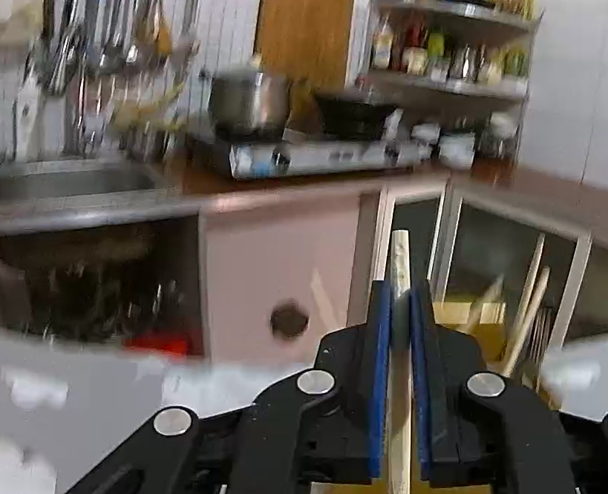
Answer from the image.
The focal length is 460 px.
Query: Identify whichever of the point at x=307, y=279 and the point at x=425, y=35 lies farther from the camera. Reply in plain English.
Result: Comparing how far the point at x=307, y=279 and the point at x=425, y=35 are from the camera, the farther is the point at x=425, y=35.
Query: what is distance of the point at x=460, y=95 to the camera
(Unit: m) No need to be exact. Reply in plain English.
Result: The point at x=460, y=95 appears at a camera distance of 2.0 m.
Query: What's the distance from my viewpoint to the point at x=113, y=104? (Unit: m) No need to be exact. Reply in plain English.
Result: Judging by eye, the point at x=113, y=104 is 1.3 m from the camera.
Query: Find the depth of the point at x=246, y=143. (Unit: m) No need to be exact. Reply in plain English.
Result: The distance between the camera and the point at x=246, y=143 comes out to 1.2 m.
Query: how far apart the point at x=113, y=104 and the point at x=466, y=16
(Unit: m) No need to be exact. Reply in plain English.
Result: The distance separating the point at x=113, y=104 and the point at x=466, y=16 is roughly 1.4 m.
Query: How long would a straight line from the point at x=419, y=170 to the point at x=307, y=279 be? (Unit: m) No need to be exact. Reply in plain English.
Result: As the crow flies, the point at x=419, y=170 to the point at x=307, y=279 is 0.5 m.
